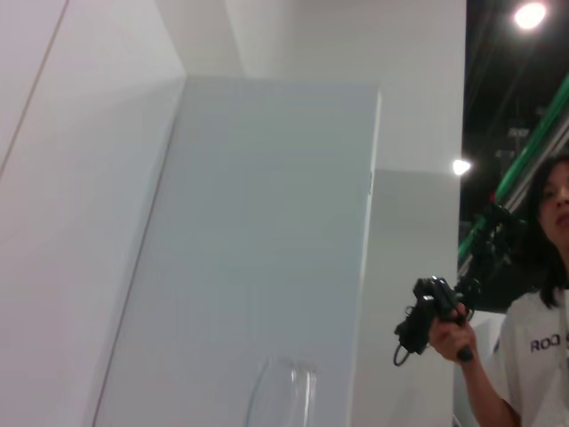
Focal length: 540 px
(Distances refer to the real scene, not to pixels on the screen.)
Report the point-to-point distance between the spot at pixel (527, 334) and the spot at pixel (175, 59). Tell me briefly.

They're about 90.1 centimetres apart.

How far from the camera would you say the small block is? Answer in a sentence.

I can't answer that: there isn't a small block in the photo.

Kindly provide the distance between the spot at pixel (435, 374) and the spot at pixel (325, 303). Tell me briefly.

Roughly 105.6 centimetres.

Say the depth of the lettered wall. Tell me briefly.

I don't see any lettered wall in this image.

